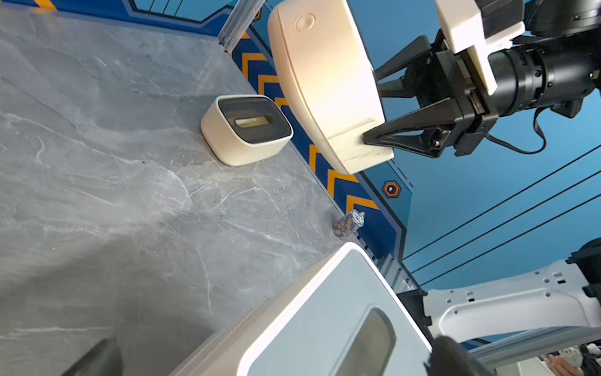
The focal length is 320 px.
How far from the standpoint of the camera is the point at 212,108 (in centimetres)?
57.5

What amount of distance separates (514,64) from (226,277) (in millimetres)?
418

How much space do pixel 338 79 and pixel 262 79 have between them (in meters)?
0.715

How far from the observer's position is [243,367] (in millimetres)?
161

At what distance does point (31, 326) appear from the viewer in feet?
0.966

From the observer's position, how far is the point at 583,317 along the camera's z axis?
429 mm

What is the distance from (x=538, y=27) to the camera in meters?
0.289

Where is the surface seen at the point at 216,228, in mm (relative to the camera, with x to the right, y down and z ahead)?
(-137, 59, 510)

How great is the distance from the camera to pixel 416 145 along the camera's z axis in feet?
1.043

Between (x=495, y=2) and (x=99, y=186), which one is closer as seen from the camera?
(x=495, y=2)

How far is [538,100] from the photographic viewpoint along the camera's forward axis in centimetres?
30.5

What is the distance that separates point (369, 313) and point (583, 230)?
2.026 feet

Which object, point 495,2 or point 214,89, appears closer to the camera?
point 495,2

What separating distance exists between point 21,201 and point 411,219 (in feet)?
2.451

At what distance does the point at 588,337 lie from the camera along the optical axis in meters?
0.666

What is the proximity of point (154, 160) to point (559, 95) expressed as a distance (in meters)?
0.508

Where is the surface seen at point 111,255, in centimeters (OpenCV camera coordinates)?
(-23.1, 7.6, 37.8)

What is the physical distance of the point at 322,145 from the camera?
0.301 m

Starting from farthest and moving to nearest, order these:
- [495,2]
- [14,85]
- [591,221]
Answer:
1. [591,221]
2. [14,85]
3. [495,2]

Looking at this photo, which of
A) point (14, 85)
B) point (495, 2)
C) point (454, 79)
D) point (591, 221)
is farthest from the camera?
point (591, 221)

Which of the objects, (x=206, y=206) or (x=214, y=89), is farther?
(x=214, y=89)

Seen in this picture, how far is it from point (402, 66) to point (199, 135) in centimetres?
41.0

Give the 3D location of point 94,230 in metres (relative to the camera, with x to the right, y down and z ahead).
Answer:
(-0.253, 0.049, 0.377)
